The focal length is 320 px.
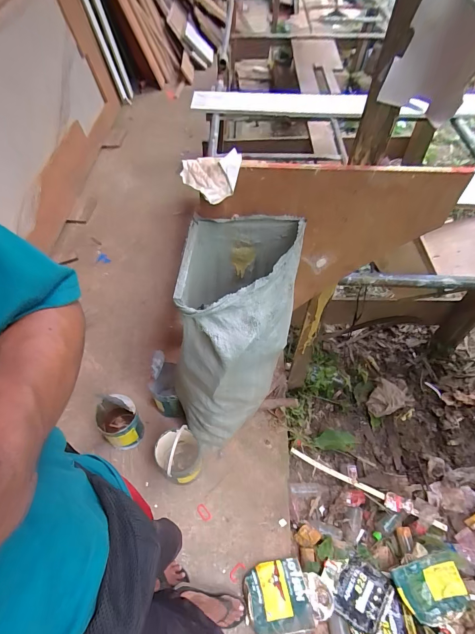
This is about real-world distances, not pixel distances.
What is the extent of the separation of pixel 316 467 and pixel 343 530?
10.24 inches

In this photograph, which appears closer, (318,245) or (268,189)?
(268,189)

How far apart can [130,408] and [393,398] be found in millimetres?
1178

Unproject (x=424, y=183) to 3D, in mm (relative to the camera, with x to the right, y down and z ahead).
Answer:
(404, -273, 843)

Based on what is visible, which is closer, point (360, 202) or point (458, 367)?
point (360, 202)

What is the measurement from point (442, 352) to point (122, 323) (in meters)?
1.591

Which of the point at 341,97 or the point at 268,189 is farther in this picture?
the point at 341,97

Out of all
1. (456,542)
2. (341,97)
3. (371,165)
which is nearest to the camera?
(371,165)

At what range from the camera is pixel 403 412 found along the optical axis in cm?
156.8

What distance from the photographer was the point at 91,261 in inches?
76.79

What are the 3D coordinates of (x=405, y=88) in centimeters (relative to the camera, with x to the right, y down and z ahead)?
(28.5, -38.2, 70.3)

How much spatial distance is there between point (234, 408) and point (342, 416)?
0.699 metres

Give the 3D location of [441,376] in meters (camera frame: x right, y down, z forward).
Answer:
(0.990, 0.327, 1.680)

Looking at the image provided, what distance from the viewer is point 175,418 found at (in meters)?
1.361

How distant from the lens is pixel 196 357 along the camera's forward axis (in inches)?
35.65

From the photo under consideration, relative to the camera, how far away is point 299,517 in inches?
47.32

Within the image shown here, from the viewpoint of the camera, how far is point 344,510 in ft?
4.054

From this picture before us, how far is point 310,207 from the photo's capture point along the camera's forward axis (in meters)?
0.902

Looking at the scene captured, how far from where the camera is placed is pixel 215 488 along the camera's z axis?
116.1cm

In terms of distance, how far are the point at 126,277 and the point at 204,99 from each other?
0.952 meters

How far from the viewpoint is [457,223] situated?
1359 mm

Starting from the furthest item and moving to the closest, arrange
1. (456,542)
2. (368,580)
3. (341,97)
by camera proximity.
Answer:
(341,97), (456,542), (368,580)

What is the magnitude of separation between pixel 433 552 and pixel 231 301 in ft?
4.094
